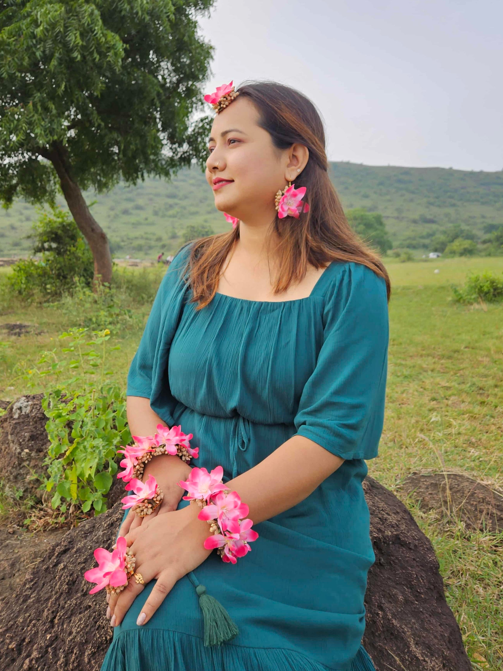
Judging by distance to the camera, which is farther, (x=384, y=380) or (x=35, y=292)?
(x=35, y=292)

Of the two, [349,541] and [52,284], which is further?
[52,284]

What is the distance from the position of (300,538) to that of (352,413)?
39cm

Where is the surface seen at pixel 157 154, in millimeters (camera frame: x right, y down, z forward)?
(-1833, -3529, 9964)

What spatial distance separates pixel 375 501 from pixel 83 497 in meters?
1.44

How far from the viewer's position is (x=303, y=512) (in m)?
1.57

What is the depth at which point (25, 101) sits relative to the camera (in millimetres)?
8049

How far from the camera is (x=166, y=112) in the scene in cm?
962

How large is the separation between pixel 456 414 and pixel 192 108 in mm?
7789

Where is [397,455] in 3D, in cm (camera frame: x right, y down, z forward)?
(110, 91, 389)

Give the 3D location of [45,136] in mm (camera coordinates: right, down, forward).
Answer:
(-3038, -2935, 7548)

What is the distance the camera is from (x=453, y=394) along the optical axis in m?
5.54

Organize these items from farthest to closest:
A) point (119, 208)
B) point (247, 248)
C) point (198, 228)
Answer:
point (119, 208)
point (198, 228)
point (247, 248)

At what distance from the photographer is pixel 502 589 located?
7.96ft

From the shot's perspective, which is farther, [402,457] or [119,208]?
[119,208]

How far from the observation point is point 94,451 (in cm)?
250

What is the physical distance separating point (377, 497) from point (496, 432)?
2483 mm

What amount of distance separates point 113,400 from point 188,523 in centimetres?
160

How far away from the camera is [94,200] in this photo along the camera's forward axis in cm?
1030

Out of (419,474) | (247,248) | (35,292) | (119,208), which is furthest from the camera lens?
(119,208)

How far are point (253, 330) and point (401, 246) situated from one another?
46.6 meters

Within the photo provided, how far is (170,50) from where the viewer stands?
348 inches

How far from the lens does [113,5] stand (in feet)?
24.8
